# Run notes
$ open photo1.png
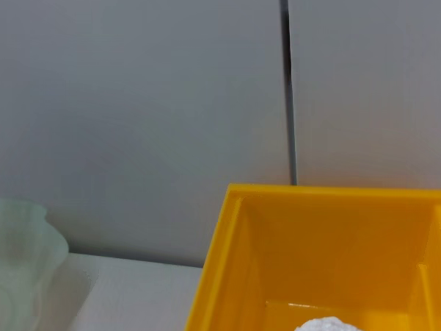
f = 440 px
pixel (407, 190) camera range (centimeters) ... 29.8
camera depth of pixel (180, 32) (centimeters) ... 29.4
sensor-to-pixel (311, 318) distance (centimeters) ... 35.5
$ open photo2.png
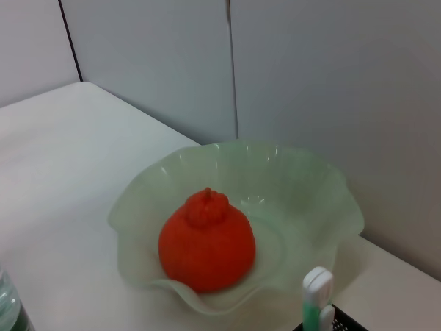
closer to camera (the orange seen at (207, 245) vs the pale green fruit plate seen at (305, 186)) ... orange
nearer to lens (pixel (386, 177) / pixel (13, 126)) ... pixel (386, 177)
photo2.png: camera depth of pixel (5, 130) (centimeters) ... 66.2
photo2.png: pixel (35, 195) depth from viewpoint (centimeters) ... 51.9
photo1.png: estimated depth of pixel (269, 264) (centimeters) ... 35.5
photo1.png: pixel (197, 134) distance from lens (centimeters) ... 33.6
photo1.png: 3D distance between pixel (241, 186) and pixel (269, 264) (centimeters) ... 7.3
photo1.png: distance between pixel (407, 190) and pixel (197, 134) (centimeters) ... 15.2
